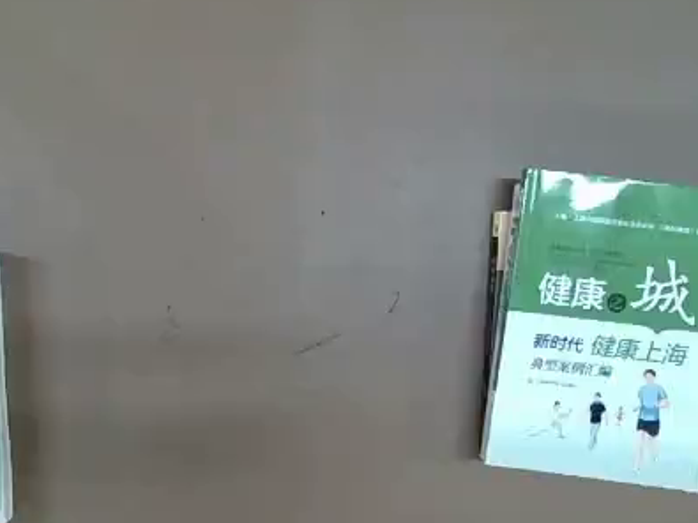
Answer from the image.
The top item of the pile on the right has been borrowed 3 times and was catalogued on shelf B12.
[request] distance from camera to the green-and-white book at (x=610, y=333)? Give it in inches. Reply in plain English.
[reply] The distance between the camera and the green-and-white book at (x=610, y=333) comes out to 21.9 inches.
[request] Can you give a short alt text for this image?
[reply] Stacked books on a scuffed plain surface
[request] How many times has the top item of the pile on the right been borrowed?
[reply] It has been borrowed 3 times.
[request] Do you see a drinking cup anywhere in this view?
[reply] No, there's no cup.
[request] What's the distance from my viewpoint to the spot at pixel (x=423, y=281)? Give it in inches. Reply in plain English.
[reply] The camera sees the spot at pixel (x=423, y=281) at a depth of 23.2 inches.
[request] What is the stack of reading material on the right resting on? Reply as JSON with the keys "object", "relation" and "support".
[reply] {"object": "stack of books", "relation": "on", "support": "grey-brown surface"}
[request] Is distance camera to the spot at pixel (x=523, y=483) smaller than 11 inches?
[reply] Nope.
